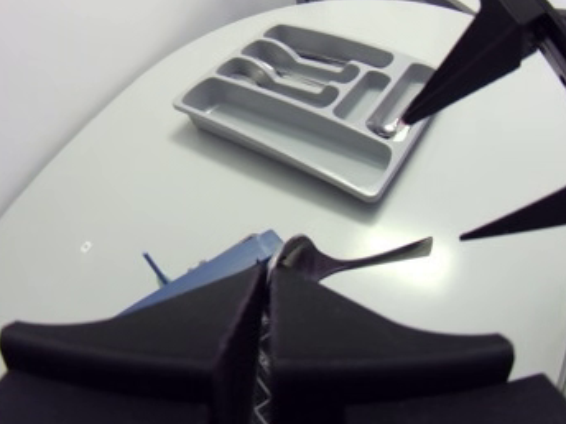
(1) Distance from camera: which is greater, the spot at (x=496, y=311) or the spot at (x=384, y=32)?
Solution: The spot at (x=384, y=32)
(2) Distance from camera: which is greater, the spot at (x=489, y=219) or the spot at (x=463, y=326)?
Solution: The spot at (x=489, y=219)
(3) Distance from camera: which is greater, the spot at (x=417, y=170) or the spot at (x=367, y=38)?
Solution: The spot at (x=367, y=38)
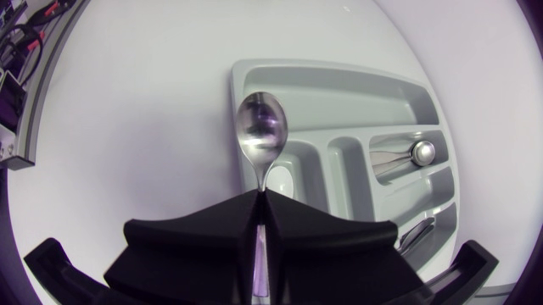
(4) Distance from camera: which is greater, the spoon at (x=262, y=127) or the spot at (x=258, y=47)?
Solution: The spot at (x=258, y=47)
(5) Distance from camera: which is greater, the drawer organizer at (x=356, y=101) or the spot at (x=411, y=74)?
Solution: The spot at (x=411, y=74)
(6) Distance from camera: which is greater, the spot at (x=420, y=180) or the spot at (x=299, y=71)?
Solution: The spot at (x=420, y=180)
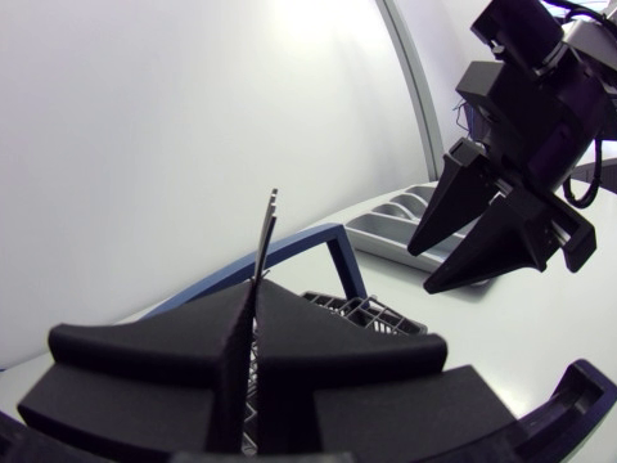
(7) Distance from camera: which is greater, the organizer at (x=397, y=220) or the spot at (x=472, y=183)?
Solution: The organizer at (x=397, y=220)
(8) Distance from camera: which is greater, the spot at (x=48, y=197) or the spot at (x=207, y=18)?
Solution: The spot at (x=207, y=18)
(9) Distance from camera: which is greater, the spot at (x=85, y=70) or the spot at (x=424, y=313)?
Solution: The spot at (x=85, y=70)
